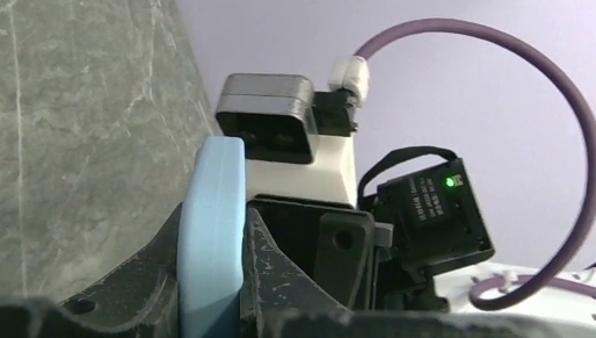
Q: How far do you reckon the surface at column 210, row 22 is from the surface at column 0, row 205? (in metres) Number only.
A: 0.534
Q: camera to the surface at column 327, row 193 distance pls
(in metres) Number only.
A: 0.239
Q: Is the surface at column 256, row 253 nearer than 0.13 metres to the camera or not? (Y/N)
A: Y
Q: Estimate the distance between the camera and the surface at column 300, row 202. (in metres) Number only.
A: 0.241
